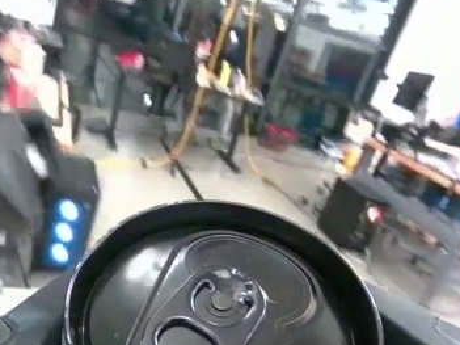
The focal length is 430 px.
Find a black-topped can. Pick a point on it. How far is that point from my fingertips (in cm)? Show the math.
Where the fingertips would meet: at (216, 288), depth ≈ 10.9 cm
Black-topped can: at (223, 343), depth ≈ 7.4 cm
Ahead = object depth − fingertip depth = 7.4 − 10.9 = -3.5 cm
Right of the fingertips ≈ -0.2 cm
Down from the fingertips ≈ 0.4 cm
Straight-line distance = √(ahead² + right² + down²) = √((-3.5)² + (-0.2)² + 0.4²) = 3.5 cm
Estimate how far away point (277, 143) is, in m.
5.490
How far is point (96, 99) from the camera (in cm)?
464.5
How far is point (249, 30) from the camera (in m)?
4.678
